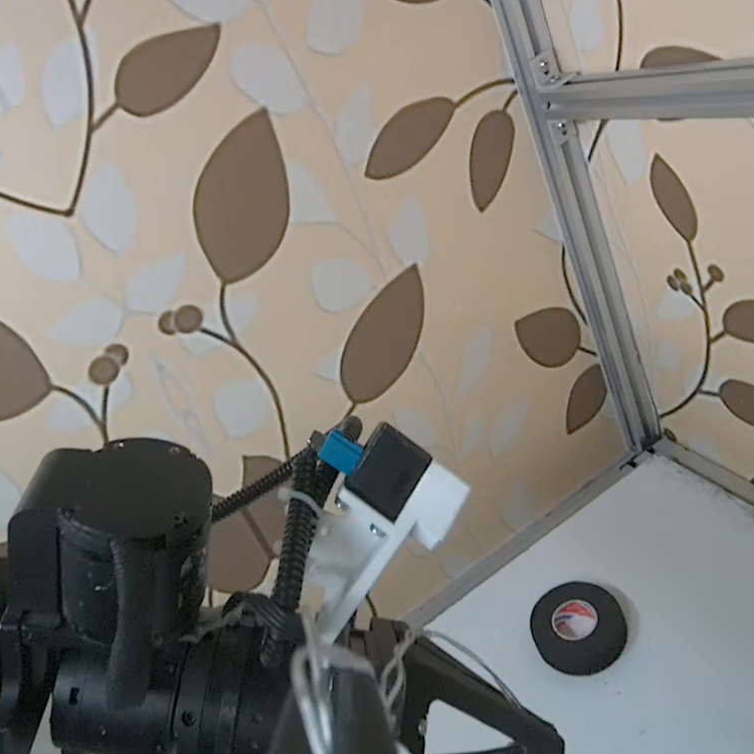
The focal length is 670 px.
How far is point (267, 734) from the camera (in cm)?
25.9
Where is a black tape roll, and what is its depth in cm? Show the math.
Pixel: (579, 629)
Edges: (537, 649), (621, 607)
Size in the image = √((621 - 537)² + (649 - 607)²) = 94 px
Actual size ≈ 8.9 cm
Distance = focal length × actual size / size in the image = 670 × 8.9 / 94 = 63.4 cm
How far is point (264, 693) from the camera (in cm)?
26.3
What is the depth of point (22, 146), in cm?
57.7
